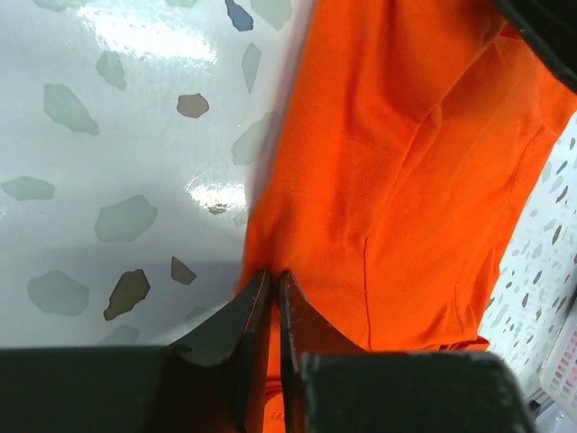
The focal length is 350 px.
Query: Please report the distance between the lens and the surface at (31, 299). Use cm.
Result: Approx. 10.6 centimetres.
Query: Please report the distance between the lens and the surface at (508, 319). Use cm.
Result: Approx. 34.2 centimetres.
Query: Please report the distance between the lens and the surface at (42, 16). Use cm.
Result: Approx. 8.6 centimetres.
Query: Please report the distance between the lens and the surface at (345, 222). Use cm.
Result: Approx. 15.6 centimetres.
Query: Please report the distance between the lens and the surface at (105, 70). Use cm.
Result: Approx. 9.7 centimetres.
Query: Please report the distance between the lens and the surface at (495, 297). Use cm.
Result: Approx. 30.3 centimetres.
